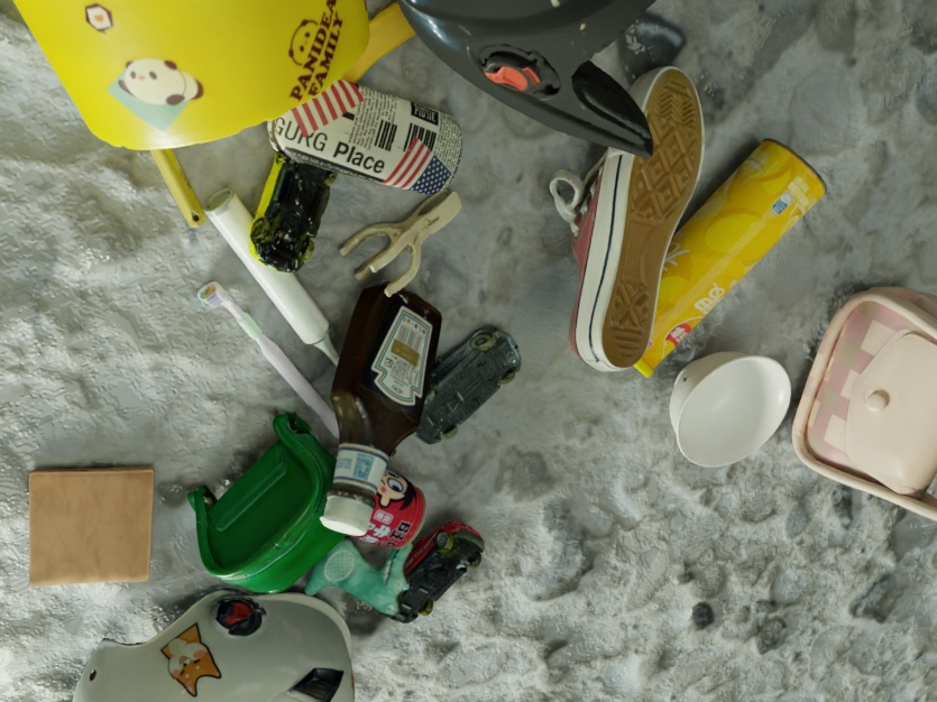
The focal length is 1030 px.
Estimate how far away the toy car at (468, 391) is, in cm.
89.0
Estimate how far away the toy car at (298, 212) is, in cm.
75.3
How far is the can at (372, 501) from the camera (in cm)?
90.3
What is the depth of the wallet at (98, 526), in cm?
86.0
